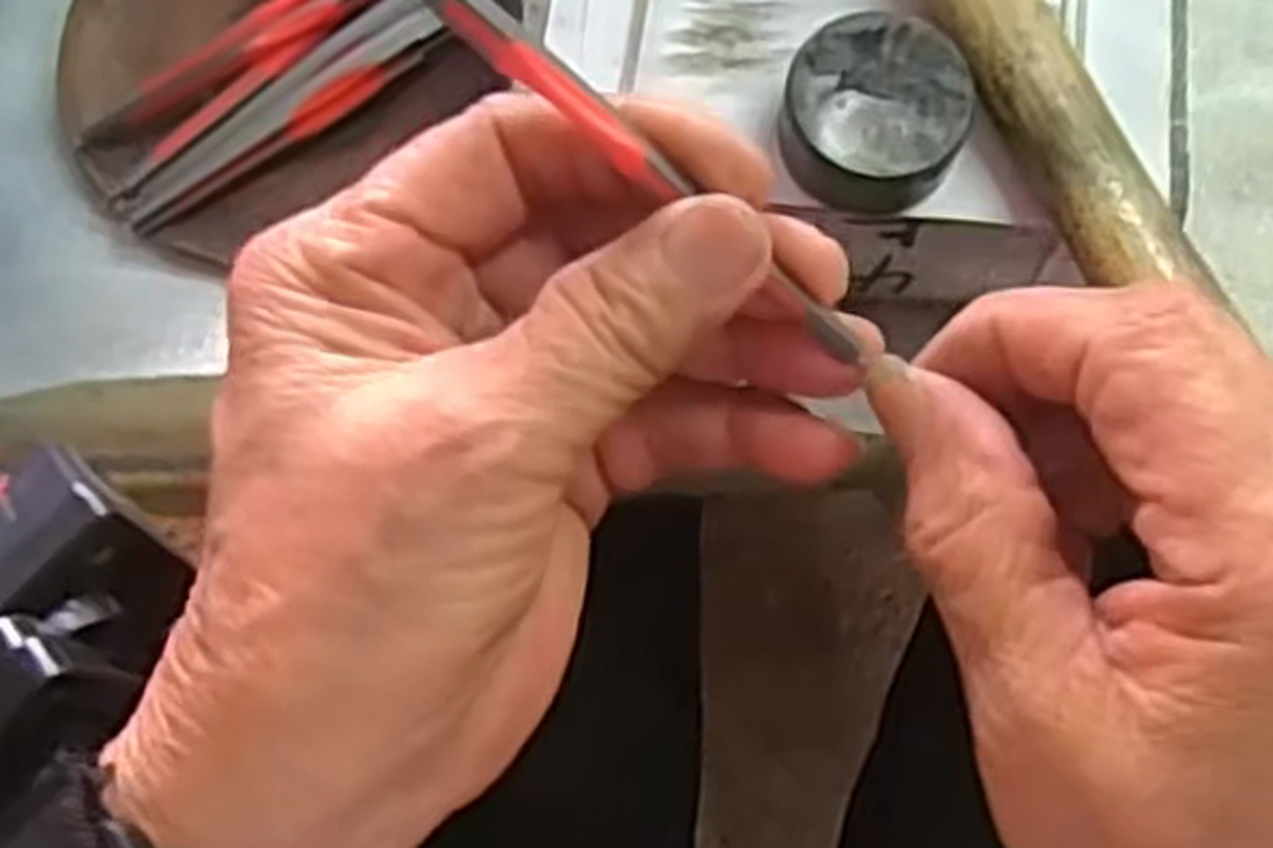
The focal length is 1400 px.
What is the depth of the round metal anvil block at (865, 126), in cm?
29.1
